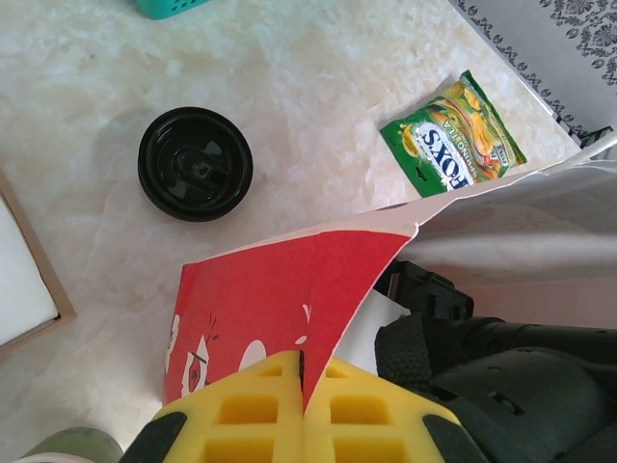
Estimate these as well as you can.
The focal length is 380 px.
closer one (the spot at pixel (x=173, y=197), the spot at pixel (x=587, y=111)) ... the spot at pixel (x=173, y=197)
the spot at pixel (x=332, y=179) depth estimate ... 38.9 centimeters
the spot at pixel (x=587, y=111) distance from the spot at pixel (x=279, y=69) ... 52.0 centimeters
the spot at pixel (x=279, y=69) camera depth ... 38.9 centimeters
